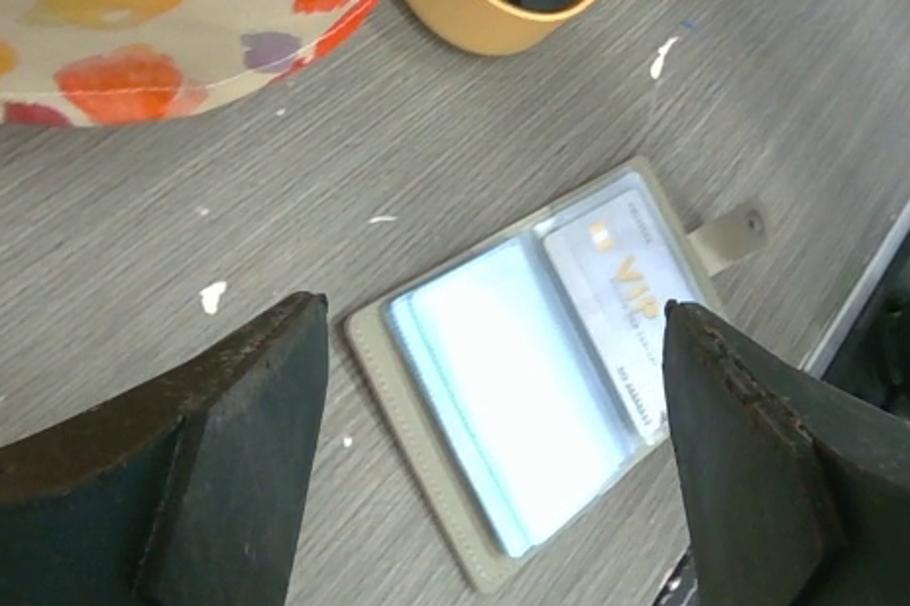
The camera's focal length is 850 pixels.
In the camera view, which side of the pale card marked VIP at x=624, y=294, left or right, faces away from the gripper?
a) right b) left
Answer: a
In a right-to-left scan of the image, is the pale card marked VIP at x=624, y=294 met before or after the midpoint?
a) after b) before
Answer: b
